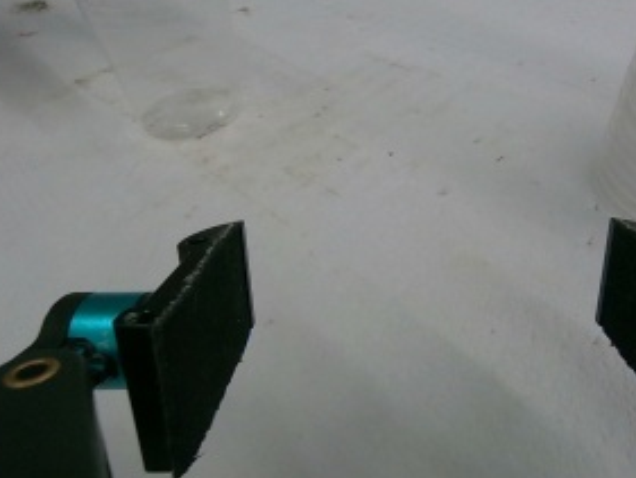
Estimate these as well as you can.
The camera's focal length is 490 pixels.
The depth of point <19, 229> is 7.5in.
Point <270, 130> sits 8.8in from the camera.
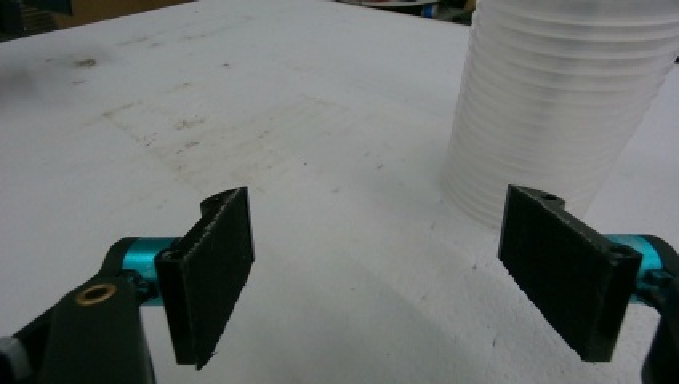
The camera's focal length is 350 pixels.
The depth of point <513, 344> is 4.9in.
Point <281, 120> sits 10.0in from the camera.
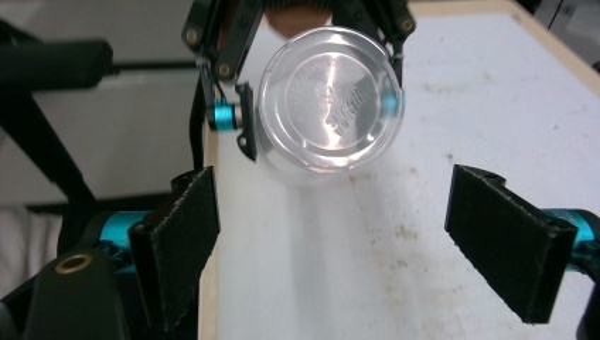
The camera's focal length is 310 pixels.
The depth of point <122, 40> is 61.7in.
Point <153, 139> sits 46.7in from the camera.
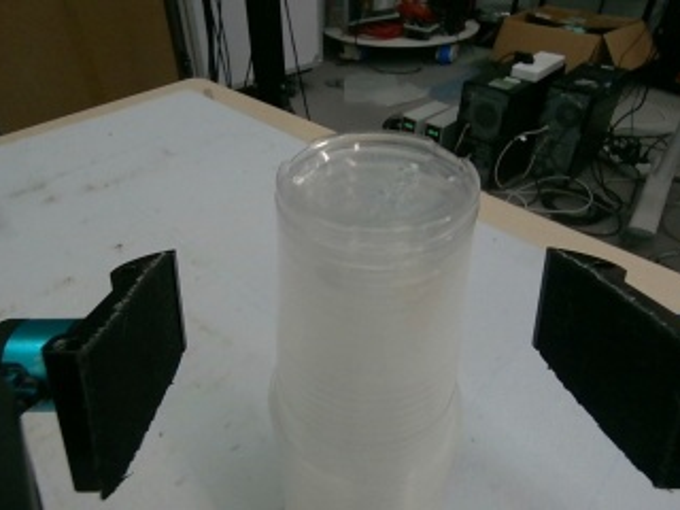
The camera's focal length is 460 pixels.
The depth of point <207, 406> is 10.7in.
Point <600, 54> sits 82.7in from the camera.
